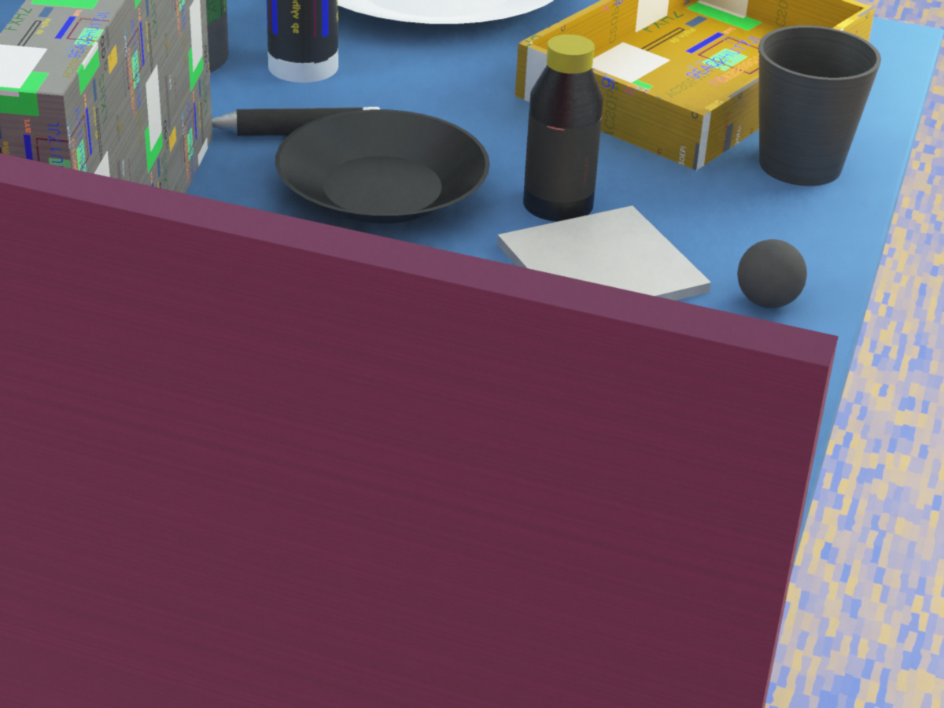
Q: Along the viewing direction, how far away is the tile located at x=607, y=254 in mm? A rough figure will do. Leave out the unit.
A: 1132
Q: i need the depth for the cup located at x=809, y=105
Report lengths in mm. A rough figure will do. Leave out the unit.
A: 1184
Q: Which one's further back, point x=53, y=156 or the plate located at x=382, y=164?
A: plate located at x=382, y=164
